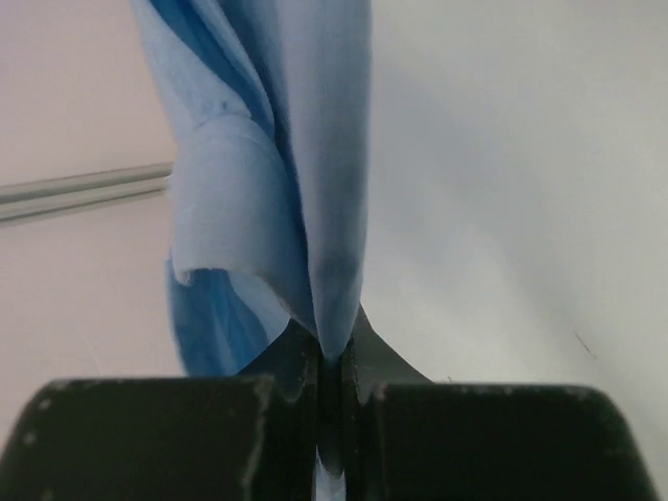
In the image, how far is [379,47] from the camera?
0.36 meters

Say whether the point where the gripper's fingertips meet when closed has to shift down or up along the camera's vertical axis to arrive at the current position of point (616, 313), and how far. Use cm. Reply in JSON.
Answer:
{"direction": "down", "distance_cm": 3.0}

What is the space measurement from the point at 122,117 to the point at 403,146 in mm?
284

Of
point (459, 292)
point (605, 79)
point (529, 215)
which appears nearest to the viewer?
point (605, 79)

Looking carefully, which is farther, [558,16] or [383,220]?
[383,220]

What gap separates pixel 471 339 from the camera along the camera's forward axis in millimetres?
391

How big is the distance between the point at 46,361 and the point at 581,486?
46.1cm

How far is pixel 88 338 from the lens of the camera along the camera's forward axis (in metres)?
0.41

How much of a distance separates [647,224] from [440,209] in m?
0.15

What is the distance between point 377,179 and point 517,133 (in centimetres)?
13.7

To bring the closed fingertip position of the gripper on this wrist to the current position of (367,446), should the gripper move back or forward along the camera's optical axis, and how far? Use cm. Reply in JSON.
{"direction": "back", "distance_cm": 10.0}

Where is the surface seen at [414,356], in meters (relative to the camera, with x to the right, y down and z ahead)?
(0.087, 0.116, 0.445)

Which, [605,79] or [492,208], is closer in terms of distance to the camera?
[605,79]

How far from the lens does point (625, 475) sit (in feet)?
0.10

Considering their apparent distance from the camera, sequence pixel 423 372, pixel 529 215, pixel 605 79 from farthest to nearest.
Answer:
pixel 423 372
pixel 529 215
pixel 605 79

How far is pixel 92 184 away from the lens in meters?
0.47

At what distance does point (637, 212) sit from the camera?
0.28 metres

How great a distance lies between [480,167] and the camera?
0.34m

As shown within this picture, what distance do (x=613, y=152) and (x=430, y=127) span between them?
0.14 meters

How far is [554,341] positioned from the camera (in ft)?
1.11

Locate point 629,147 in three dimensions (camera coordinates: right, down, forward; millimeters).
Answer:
(193, -66, 266)

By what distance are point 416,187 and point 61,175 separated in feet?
1.24

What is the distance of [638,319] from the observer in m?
0.29

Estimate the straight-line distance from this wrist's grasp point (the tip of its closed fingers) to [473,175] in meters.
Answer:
0.24

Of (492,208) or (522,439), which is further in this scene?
(492,208)

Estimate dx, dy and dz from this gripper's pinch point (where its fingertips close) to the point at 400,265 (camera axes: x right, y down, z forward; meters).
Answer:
(0.069, -0.001, 0.271)

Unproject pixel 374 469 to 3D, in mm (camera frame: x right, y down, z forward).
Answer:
(4, 23, 42)
